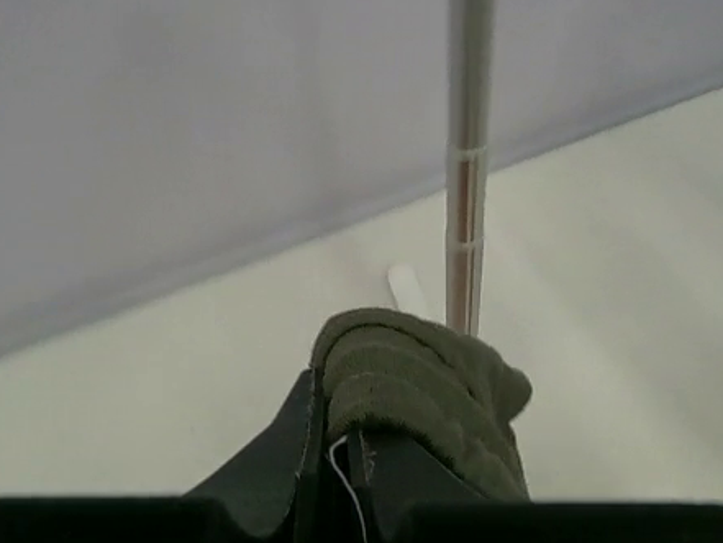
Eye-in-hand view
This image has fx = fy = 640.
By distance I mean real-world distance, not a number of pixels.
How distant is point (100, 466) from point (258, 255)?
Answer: Roughly 28.4 cm
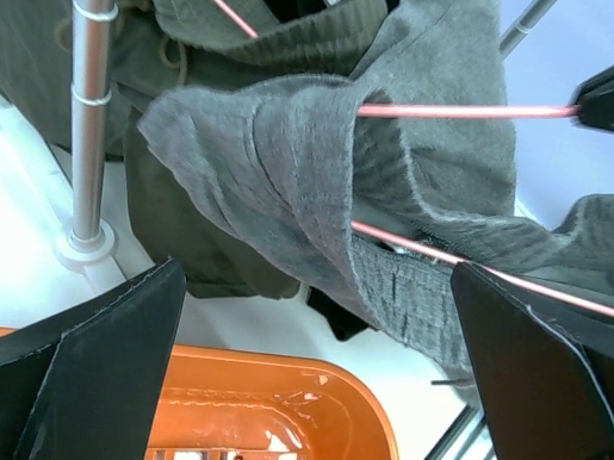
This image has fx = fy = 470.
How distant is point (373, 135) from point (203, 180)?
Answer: Roughly 8.0 cm
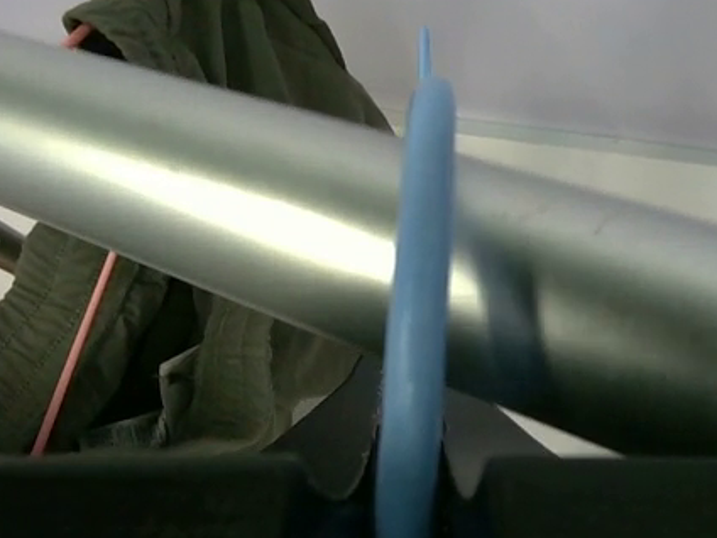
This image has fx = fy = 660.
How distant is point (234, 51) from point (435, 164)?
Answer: Roughly 31.0 cm
